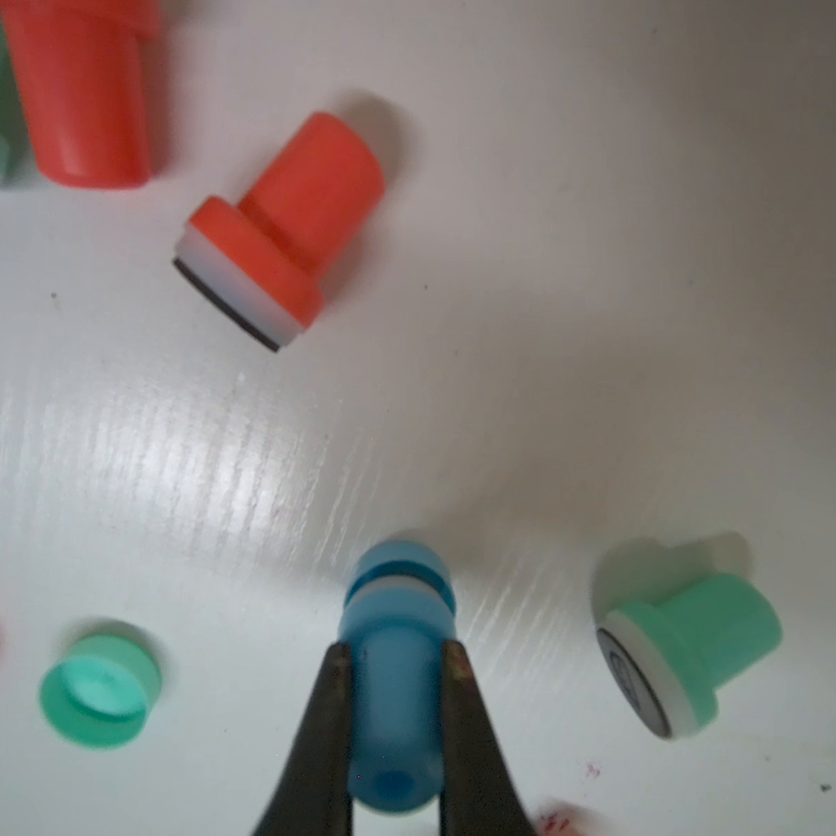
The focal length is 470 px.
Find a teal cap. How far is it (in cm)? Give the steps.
Position in the image: (102, 686)
Opposite edges: (64, 736), (142, 647)
Size in the image = sqrt((142 - 64)**2 + (736 - 647)**2) = 118 px
Real size ~ 3.0 cm
Distance = focal length * real size / size in the image = 470 * 3.0 / 118 = 11.9 cm
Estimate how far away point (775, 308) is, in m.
0.105
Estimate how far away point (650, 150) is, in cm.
9.5
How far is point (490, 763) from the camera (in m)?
0.063
